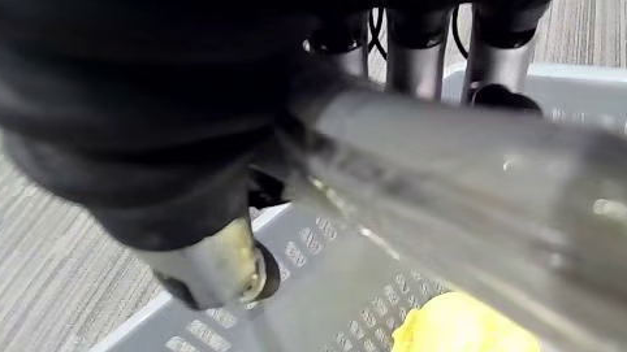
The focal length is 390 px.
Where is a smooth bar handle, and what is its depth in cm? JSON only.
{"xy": [566, 222], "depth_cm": 5.0}
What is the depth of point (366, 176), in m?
0.07
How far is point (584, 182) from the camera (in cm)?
4.9
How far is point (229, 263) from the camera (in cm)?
9.1
